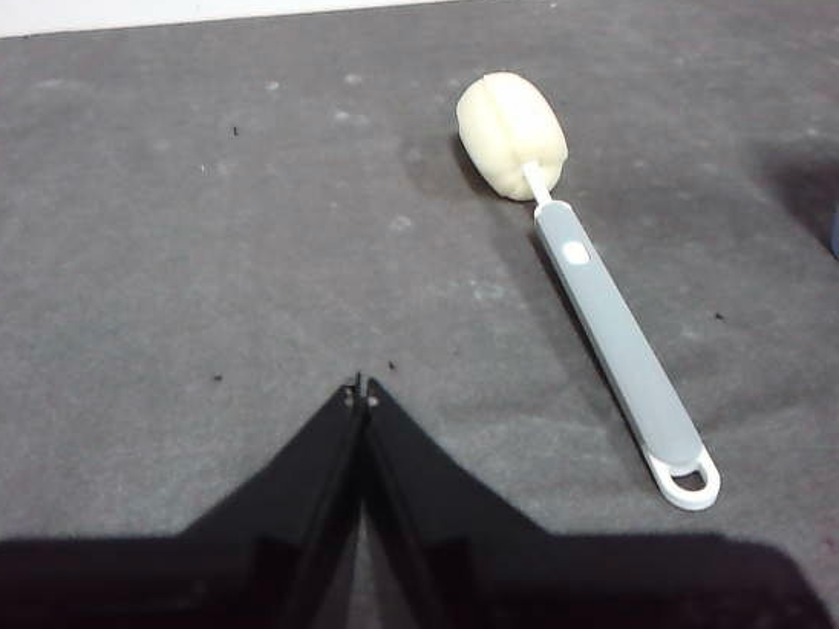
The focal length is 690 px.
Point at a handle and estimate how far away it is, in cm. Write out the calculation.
Pixel: (674, 452)
Opposite edges: (603, 365), (649, 342)
Apparent size = sqrt((649 - 603)^2 + (365 - 342)^2) = 51 px
Physical size: about 1.9 cm
Distance from the camera = focal length * physical size / apparent size = 690 * 1.9 / 51 = 25.7 cm
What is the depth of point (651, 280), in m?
0.33
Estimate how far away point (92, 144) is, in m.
0.49
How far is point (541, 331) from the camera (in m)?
0.31
